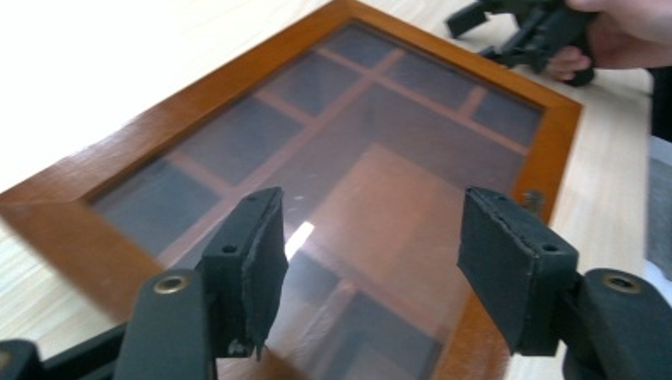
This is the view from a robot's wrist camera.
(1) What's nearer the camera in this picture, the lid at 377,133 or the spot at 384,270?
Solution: spot at 384,270
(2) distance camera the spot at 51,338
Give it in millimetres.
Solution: 170
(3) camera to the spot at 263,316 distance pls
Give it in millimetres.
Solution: 83
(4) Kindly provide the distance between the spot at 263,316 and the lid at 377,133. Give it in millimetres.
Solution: 149
